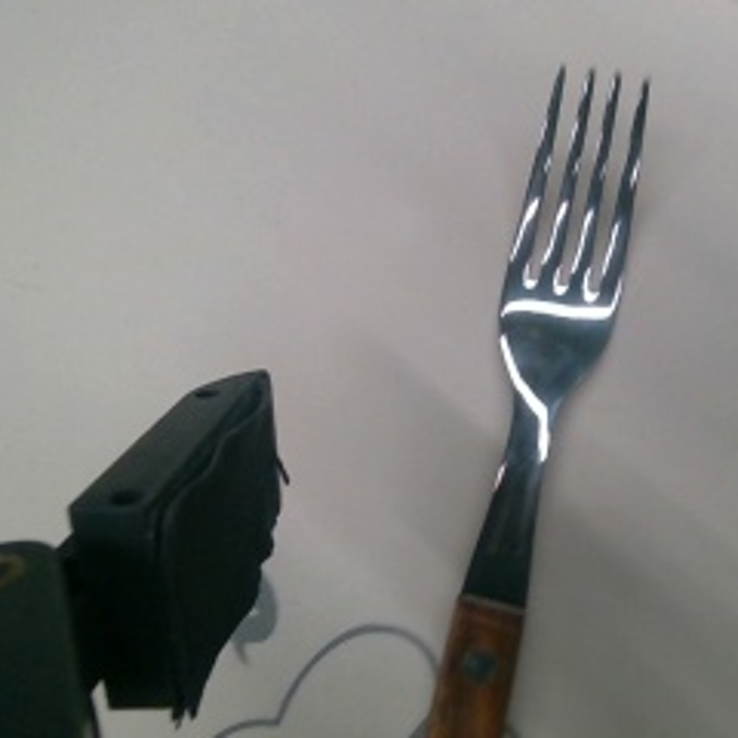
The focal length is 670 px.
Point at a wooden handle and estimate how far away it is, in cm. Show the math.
Pixel: (478, 671)
Edges: (440, 664), (513, 678)
Apparent size = sqrt((513 - 440)**2 + (678 - 664)**2) = 74 px
Real size ~ 1.4 cm
Distance = focal length * real size / apparent size = 670 * 1.4 / 74 = 12.7 cm
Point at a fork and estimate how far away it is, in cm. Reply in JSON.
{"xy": [558, 309], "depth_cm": 14.2}
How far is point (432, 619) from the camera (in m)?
0.134
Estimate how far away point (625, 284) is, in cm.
14.2
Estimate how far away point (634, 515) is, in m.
0.133
